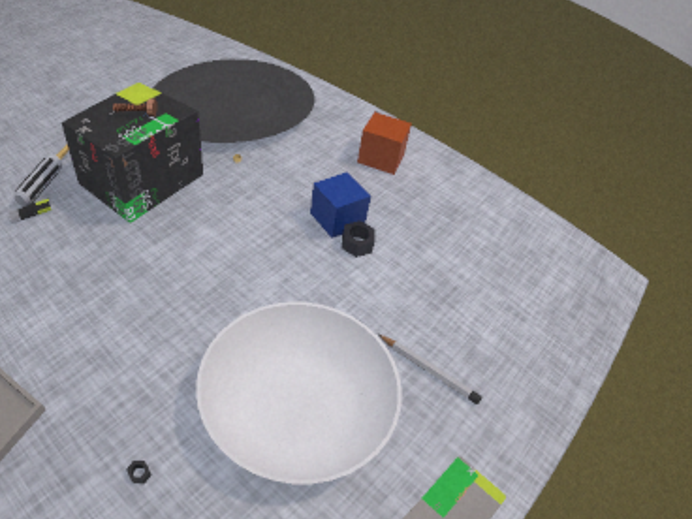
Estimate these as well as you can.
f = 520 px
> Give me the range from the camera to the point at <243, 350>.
It's 413 millimetres away.
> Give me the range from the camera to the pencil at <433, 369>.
It's 436 millimetres away.
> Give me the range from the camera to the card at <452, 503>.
It's 365 millimetres away.
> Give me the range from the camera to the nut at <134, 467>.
It's 342 millimetres away.
